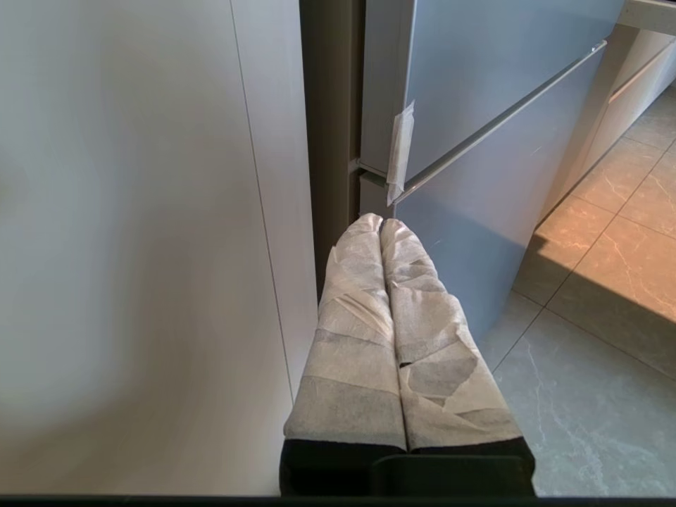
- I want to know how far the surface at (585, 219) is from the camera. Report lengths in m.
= 1.64
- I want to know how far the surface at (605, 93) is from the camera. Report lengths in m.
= 1.28
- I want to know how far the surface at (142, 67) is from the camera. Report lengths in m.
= 0.29
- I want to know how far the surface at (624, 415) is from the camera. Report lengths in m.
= 1.13
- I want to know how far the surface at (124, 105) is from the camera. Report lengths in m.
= 0.29
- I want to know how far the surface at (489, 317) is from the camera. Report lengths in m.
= 1.19
